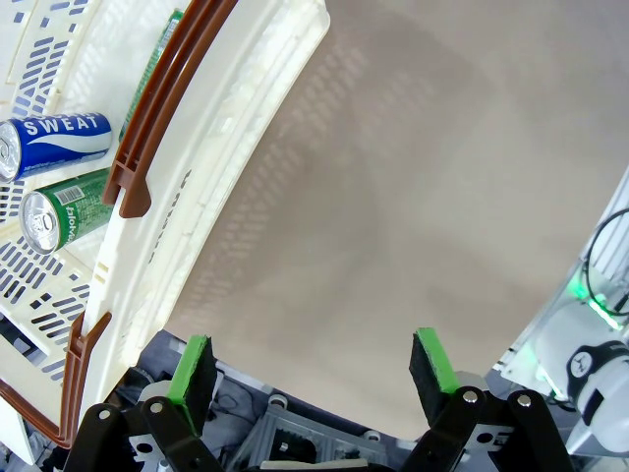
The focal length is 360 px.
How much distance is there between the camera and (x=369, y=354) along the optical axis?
0.379m

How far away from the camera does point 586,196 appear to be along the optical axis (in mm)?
296

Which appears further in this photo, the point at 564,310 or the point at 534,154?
the point at 564,310

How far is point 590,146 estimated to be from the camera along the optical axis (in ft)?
0.913

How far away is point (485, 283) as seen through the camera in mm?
339

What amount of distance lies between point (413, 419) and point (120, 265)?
1.319ft

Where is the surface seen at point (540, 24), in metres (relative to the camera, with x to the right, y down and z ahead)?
(0.218, -0.210, 0.246)

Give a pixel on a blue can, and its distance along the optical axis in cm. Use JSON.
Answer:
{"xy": [55, 142], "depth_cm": 23.9}

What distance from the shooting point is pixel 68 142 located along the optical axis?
10.07 inches

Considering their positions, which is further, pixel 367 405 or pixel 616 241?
pixel 616 241

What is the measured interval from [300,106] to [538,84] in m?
0.229

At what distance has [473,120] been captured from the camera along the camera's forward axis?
0.945ft

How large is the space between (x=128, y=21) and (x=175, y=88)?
0.277 m

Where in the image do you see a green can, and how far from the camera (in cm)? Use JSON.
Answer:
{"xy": [63, 216], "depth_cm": 22.0}

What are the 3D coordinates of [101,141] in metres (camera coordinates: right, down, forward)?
(-0.213, -0.102, 0.306)

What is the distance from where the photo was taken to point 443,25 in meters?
0.261

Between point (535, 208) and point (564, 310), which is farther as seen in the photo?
point (564, 310)

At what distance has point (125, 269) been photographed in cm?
16.2

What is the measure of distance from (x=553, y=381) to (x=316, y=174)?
18.76 inches
